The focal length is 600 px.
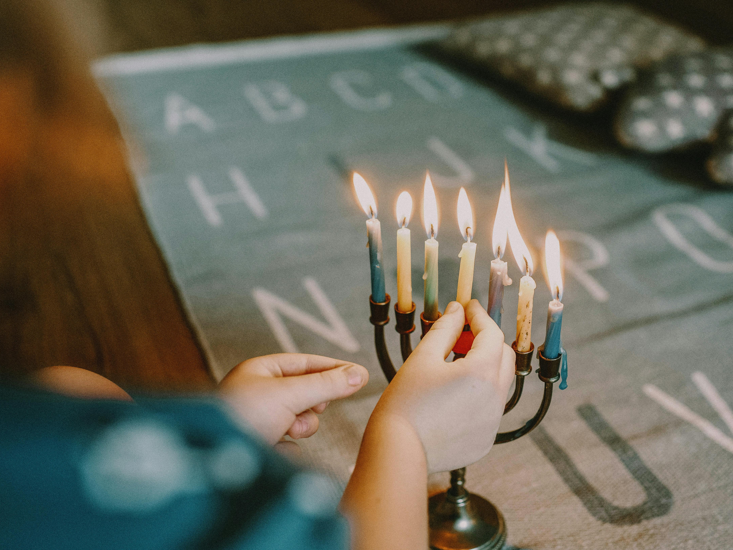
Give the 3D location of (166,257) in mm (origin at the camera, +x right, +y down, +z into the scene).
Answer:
(-316, -28, 936)

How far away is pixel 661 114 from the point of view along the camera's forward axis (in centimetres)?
110

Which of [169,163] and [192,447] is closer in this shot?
[192,447]

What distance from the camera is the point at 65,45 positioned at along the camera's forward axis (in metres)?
1.82

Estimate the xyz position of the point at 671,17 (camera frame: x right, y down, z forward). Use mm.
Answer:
(938, -792, 1856)

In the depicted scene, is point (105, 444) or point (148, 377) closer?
point (105, 444)

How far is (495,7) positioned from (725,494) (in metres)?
2.08

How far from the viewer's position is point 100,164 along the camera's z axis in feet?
3.88

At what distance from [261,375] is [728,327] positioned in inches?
26.7

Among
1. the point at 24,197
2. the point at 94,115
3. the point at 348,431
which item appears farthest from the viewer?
the point at 94,115

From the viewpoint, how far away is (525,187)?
1.12 m

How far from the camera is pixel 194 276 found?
0.90 meters

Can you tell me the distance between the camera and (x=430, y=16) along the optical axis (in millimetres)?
2117

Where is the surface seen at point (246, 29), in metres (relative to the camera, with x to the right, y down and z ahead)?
(-0.39, -0.80, 1.94)

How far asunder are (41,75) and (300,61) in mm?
710

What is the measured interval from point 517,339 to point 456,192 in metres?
0.70

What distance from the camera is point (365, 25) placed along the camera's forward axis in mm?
1968

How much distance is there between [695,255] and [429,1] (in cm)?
170

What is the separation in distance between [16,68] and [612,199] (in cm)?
162

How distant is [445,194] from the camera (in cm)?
110

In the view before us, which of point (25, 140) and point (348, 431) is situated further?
point (25, 140)

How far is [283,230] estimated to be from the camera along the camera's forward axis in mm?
1000

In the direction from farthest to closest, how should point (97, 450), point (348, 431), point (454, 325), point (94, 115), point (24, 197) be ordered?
1. point (94, 115)
2. point (24, 197)
3. point (348, 431)
4. point (454, 325)
5. point (97, 450)
